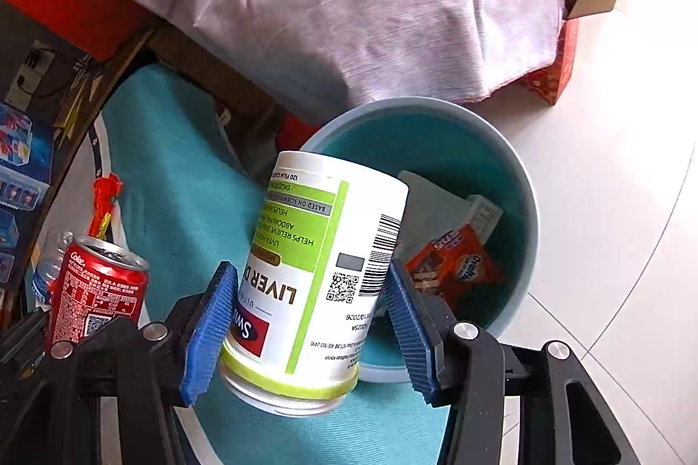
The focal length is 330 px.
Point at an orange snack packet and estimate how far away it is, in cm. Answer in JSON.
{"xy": [456, 269], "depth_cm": 26.3}
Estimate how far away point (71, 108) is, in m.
0.621
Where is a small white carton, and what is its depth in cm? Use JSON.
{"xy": [483, 213], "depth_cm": 28.5}
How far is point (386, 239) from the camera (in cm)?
10.5
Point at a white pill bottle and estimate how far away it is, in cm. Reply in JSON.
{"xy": [322, 280], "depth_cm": 9.6}
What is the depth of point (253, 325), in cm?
9.8
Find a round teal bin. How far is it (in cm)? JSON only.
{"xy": [527, 226], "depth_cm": 19.4}
